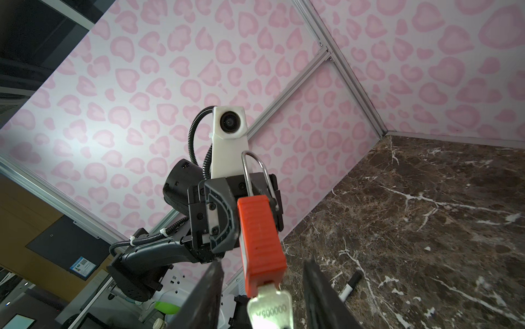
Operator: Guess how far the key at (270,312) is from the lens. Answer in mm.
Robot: The camera is 96 mm from the key at (270,312).
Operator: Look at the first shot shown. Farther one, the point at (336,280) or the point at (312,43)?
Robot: I'd go with the point at (312,43).
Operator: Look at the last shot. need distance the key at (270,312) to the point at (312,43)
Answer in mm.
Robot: ~793 mm
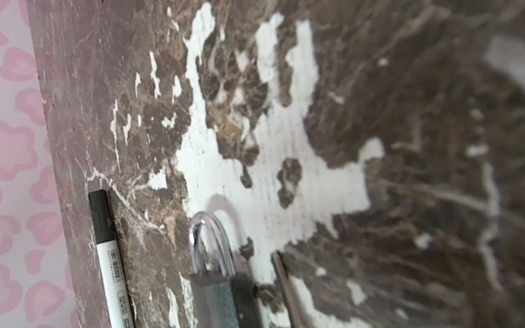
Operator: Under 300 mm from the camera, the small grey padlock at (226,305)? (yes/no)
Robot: Yes.
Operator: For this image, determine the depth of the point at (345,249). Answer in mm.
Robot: The point at (345,249) sits about 94 mm away.
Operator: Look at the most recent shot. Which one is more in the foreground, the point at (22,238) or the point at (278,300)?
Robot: Going with the point at (278,300).
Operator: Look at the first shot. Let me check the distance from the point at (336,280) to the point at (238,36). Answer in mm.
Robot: My estimate is 778 mm.
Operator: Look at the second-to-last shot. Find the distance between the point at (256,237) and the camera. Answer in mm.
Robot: Roughly 103 mm.
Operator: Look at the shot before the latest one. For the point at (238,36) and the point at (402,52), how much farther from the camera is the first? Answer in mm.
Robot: The gap is 136 mm.
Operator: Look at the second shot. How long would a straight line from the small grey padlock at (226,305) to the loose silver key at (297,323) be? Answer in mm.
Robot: Straight line: 25 mm.
